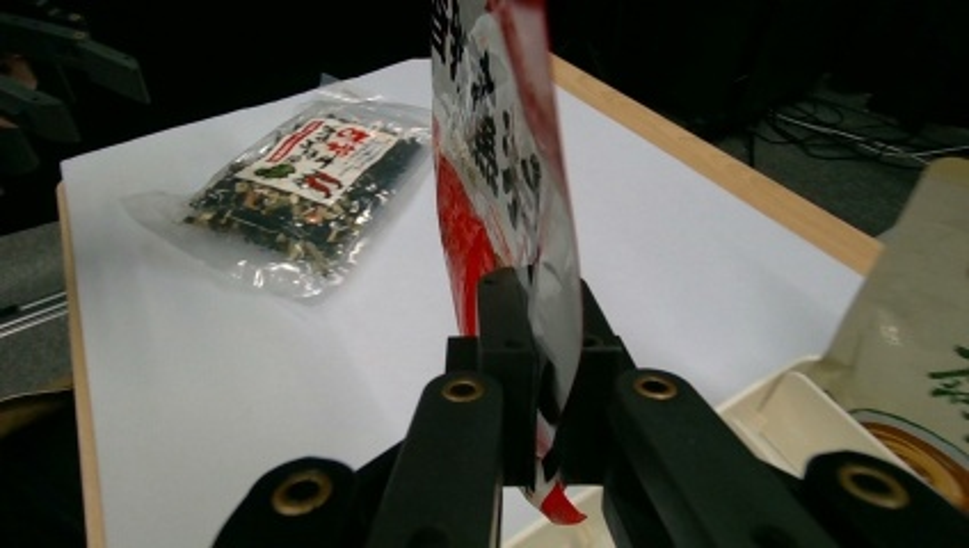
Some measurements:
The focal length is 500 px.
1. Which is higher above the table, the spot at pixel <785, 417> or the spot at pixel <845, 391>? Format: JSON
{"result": "spot at pixel <845, 391>"}
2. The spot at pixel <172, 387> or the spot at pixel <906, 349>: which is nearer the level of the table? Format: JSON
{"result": "spot at pixel <172, 387>"}
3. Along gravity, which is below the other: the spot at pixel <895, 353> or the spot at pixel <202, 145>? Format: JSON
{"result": "spot at pixel <202, 145>"}
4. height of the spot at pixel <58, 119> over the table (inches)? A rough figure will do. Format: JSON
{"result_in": 6}
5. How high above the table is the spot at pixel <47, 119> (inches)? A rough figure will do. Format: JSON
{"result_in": 6}
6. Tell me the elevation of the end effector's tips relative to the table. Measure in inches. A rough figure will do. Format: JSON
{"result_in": 8}
